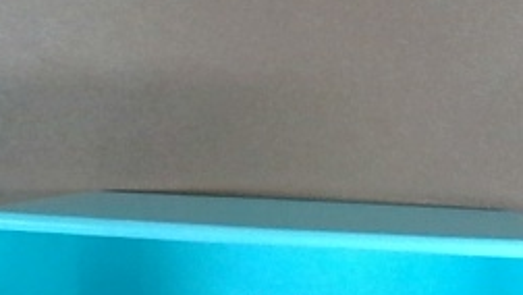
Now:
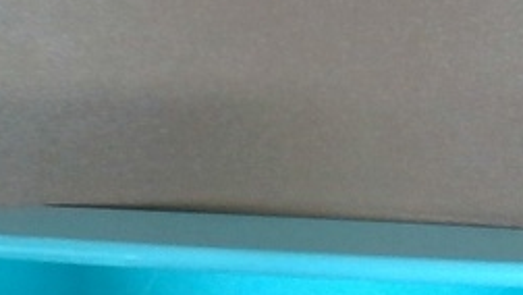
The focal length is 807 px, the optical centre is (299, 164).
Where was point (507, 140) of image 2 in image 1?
[476, 138]
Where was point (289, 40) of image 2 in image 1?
[301, 58]
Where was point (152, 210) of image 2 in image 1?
[191, 195]
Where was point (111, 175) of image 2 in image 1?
[158, 166]
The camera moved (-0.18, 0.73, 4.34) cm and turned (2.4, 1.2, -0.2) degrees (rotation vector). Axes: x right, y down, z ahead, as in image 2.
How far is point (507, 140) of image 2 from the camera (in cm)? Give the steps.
Match in image 1: (476, 138)
Lens distortion: small
With the camera's turn undone = (476, 138) rotated by (-2.4, -1.2, 0.2) degrees = (458, 172)
Shift in x = 458 - 507 = -49 px
Pixels from centre = 458 - 299 = 159 px
Depth = (focal length * move right - pixels from centre * move ahead) / shift = (807 * (-0.18) - 159 * 4.34) / (-49) = (-145.26 - 690.06) / (-49) = -835.32 / (-49) = 17.0 cm
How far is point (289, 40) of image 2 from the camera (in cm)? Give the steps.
Match in image 1: (301, 58)
Lens distortion: small
With the camera's turn undone = (301, 58) rotated by (-2.4, -1.2, 0.2) degrees = (284, 92)
Shift in y = 92 - 40 = 52 px
Pixels from centre = 92 - 164 = -72 px
Depth = (focal length * move down - pixels from centre * move ahead) / shift = (807 * 0.73 - (-72) * 4.34) / 52 = (589.11 - (-312.48)) / 52 = 901.59 / 52 = 17.3 cm
